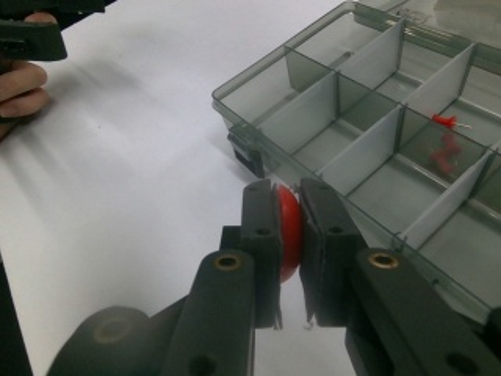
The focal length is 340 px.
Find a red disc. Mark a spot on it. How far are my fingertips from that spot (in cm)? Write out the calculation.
Where the fingertips would meet: at (283, 207), depth ≈ 11.2 cm
Red disc: at (290, 210), depth ≈ 9.5 cm
Ahead = object depth − fingertip depth = 9.5 − 11.2 = -1.7 cm
Right of the fingertips ≈ 0.1 cm
Down from the fingertips ≈ 0.0 cm
Straight-line distance = √(ahead² + right² + down²) = √((-1.7)² + 0.1² + 0.0²) = 1.7 cm
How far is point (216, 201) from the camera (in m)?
0.22
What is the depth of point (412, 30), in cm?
22.2
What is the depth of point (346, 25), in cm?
26.0
